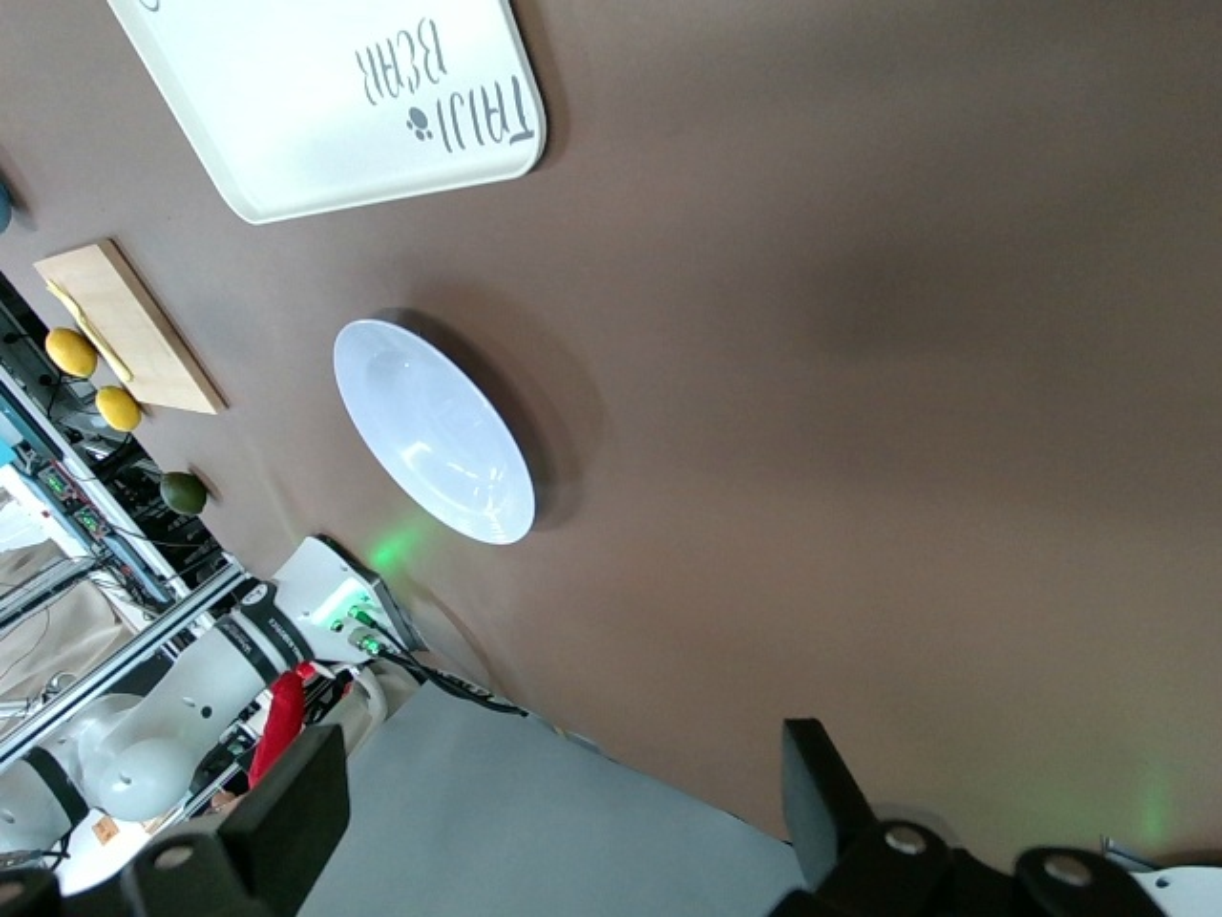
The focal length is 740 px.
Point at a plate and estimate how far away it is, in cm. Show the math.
Location: (422, 415)
Endpoints: (349, 325), (519, 538)
Apparent span = √((519 - 349)² + (538 - 325)²) = 273 px
Real span ≈ 21.5 cm
Depth = focal length × real span / apparent span = 740 × 21.5 / 273 = 58.3 cm
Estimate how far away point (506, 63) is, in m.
0.371
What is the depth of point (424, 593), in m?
0.966
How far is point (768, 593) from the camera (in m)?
0.513
